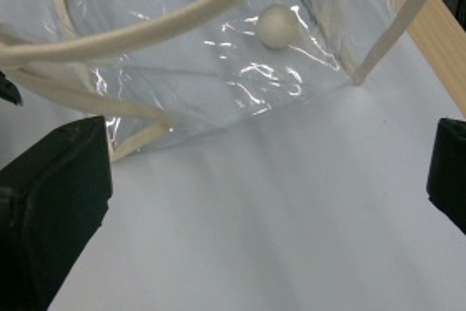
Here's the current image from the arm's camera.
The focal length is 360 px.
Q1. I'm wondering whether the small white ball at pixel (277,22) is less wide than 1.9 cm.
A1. No

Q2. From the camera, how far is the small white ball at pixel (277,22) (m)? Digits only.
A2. 0.371

